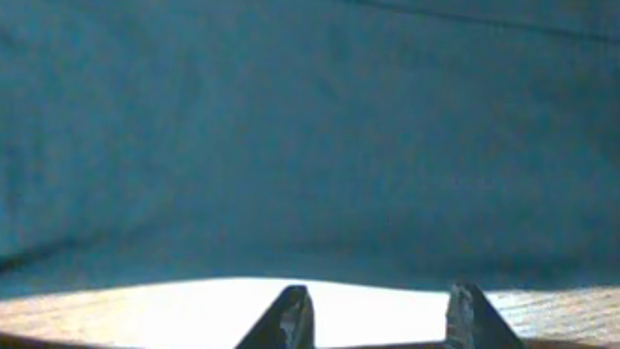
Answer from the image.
Q: Tell me the distance from the viewpoint to the surface at (583, 284). Measure in inches. Tell me briefly.
A: It's roughly 9.0 inches from the lens.
Q: Give an estimate of the distance between the surface at (256, 62) and the surface at (502, 6). Measure in inches. Tell me briefly.
A: Straight line: 4.0 inches.
Q: What is the distance between the surface at (380, 45) and the surface at (583, 284), measured point to point? Measure in inches. Tell me briefly.
A: Around 4.8 inches, point to point.
Q: What depth does the camera see the surface at (496, 17) at? Measure in inches. Tell me briefly.
A: It's 8.8 inches away.
Q: what's the real distance the surface at (496, 17) to the surface at (419, 45)
Measure in inches. Tell me briefly.
A: Roughly 1.2 inches in a straight line.
Q: Is the gap between the camera and the surface at (419, 45) smaller than 6 inches?
A: Nope.
Q: Report the depth value at the surface at (222, 333). Measure in inches. Tell me briefly.
A: 10.9 inches, roughly.
Q: Tell me the distance from the viewpoint to the surface at (256, 62). Measure in inches. Tell me briefly.
A: Maybe 10.0 inches.
